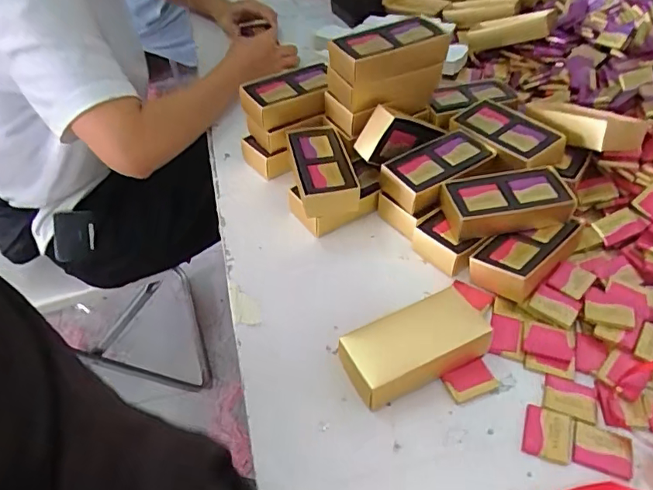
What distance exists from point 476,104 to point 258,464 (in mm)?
452

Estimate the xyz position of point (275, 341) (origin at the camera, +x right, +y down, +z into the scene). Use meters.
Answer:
(-0.045, 0.086, 0.460)

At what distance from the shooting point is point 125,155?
623 mm

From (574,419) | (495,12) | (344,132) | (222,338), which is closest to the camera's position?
(574,419)

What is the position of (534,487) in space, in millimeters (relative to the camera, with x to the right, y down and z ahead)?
(147, 171, 364)

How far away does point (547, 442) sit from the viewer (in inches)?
15.06

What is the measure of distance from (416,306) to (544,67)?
48.8 cm

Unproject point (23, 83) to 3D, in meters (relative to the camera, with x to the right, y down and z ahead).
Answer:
(-0.380, -0.203, 0.646)

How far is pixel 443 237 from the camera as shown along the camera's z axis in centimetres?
50.5

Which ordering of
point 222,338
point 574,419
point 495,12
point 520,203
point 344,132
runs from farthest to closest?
point 222,338 → point 495,12 → point 344,132 → point 520,203 → point 574,419

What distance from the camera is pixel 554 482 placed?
0.364m

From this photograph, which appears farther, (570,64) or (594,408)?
(570,64)

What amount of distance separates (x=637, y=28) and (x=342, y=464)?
26.57 inches

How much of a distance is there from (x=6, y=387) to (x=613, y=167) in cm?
57.3

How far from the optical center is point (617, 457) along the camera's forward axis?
374 millimetres

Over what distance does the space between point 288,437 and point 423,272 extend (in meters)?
0.212

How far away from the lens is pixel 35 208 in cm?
82.4

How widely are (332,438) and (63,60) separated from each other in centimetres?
54.0

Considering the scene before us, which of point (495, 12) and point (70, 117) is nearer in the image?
point (70, 117)

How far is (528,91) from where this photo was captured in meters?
0.705

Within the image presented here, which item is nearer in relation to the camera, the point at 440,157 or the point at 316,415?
the point at 316,415

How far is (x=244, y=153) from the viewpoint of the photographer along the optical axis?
648mm

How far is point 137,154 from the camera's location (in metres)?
0.626
